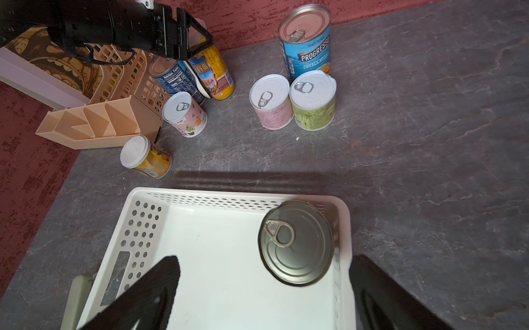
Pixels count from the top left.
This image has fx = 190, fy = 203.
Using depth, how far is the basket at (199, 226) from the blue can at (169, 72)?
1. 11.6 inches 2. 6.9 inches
1
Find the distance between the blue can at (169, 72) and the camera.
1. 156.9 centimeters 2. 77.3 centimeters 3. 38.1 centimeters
3
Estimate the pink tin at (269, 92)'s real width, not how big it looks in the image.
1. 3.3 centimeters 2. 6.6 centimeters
2
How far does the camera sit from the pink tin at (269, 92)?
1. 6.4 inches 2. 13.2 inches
2
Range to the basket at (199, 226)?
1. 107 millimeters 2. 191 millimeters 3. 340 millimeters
3
